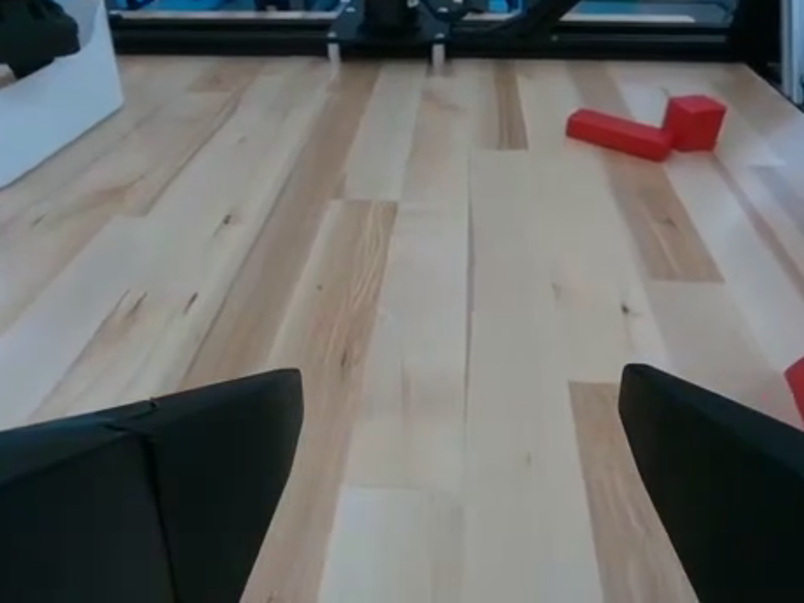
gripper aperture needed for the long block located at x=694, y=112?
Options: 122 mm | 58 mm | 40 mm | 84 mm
40 mm

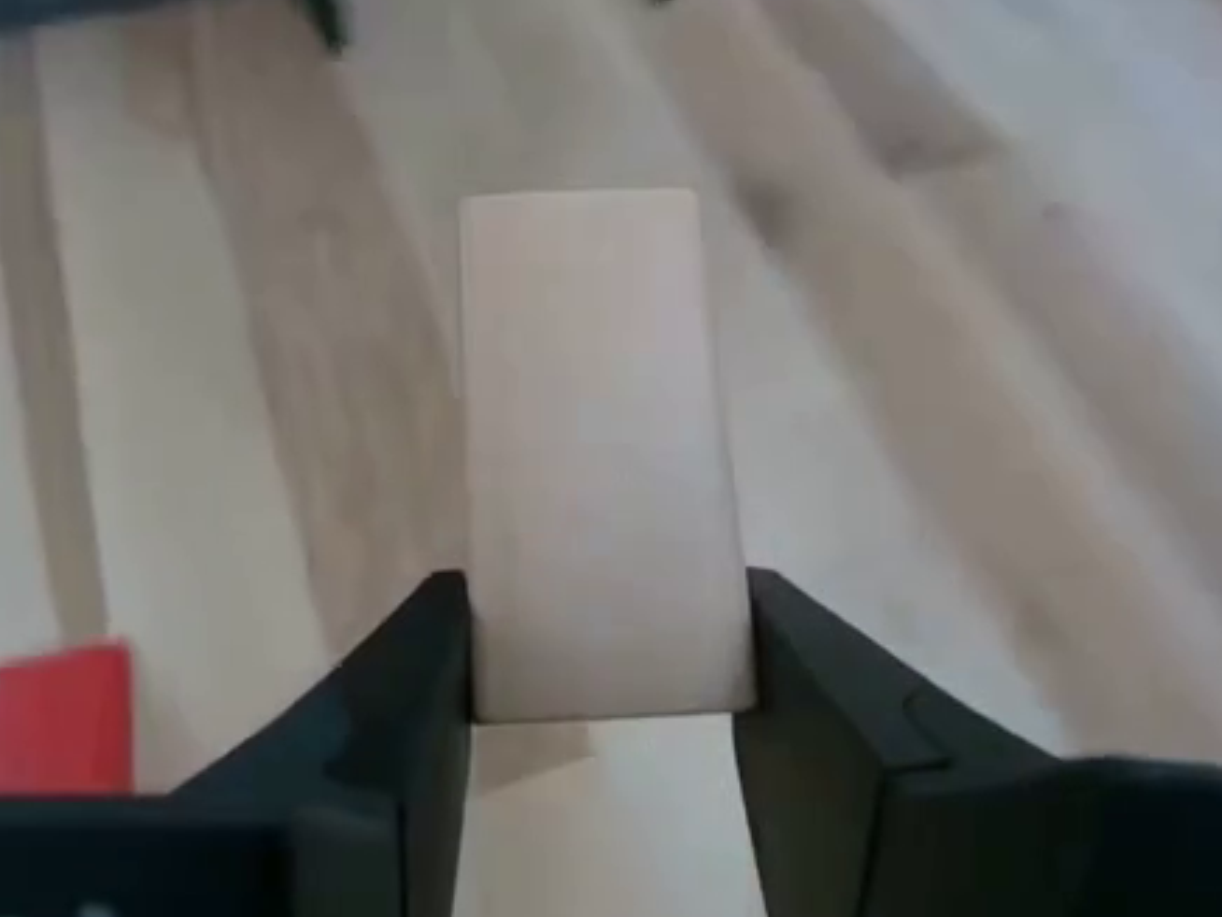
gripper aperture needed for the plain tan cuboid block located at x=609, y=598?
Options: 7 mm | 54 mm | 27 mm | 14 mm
27 mm

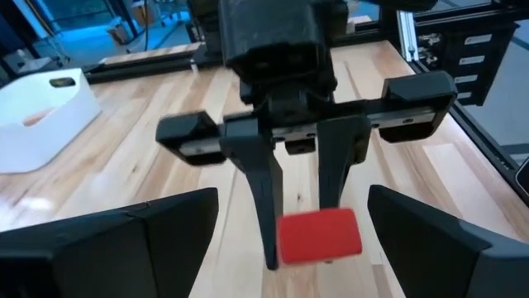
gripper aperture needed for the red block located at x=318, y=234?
14 mm

